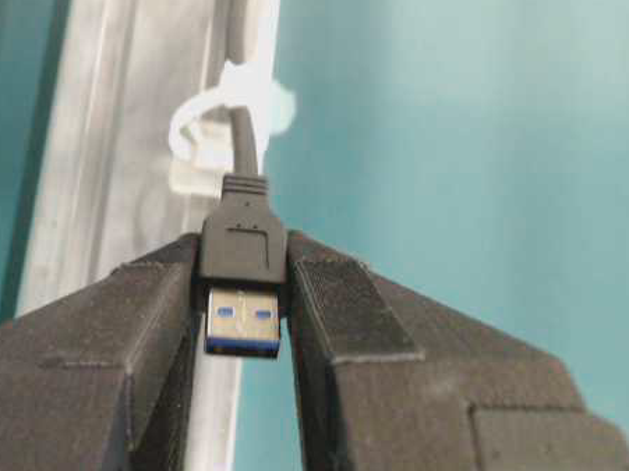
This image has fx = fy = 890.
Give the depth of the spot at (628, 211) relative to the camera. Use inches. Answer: 11.8 in
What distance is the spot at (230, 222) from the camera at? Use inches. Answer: 6.1 in
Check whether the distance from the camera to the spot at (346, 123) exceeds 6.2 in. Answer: yes
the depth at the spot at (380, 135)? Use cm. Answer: 29.2 cm
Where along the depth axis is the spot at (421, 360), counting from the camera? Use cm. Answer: 8.7 cm
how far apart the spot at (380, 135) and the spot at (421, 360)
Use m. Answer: 0.211 m
